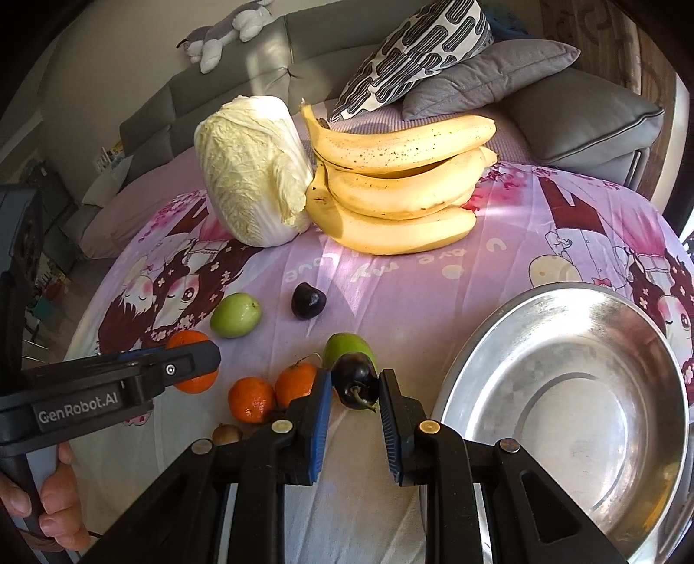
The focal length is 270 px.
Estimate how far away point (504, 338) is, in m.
0.157
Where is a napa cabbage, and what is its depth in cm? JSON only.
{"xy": [254, 169], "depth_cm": 19.0}
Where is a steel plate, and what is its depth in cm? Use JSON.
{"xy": [564, 412], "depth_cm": 13.4}
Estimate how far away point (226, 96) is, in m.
0.821
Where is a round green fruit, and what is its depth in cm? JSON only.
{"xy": [235, 315], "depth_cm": 21.9}
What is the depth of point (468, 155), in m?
0.209
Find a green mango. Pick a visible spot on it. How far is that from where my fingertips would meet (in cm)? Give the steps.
Where the fingertips would meet: pixel (354, 379), depth ≈ 12.9 cm
Green mango: pixel (347, 345), depth ≈ 17.6 cm
Ahead = object depth - fingertip depth = 17.6 - 12.9 = 4.7 cm
Right of the fingertips ≈ -0.4 cm
Down from the fingertips ≈ -1.0 cm
Straight-line distance = √(ahead² + right² + down²) = √(4.7² + (-0.4)² + (-1.0)²) = 4.8 cm
